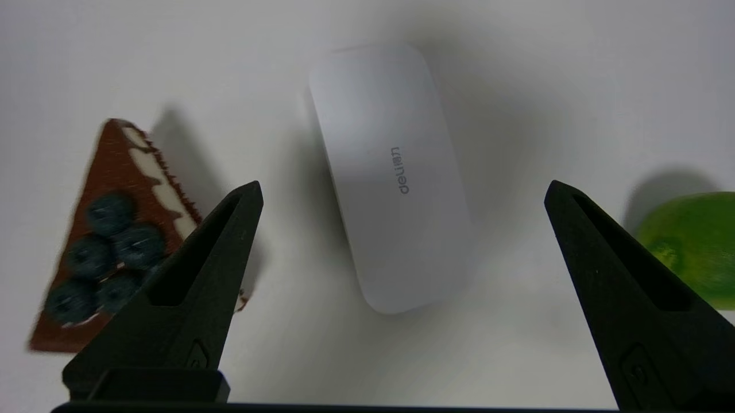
the point at (206, 47) observed depth - 20 centimetres
the point at (369, 31) depth value - 22 centimetres
extra camera distance the point at (716, 151) compared to the point at (607, 325) - 18 centimetres
camera distance the point at (593, 157) minus the point at (623, 305) - 17 centimetres
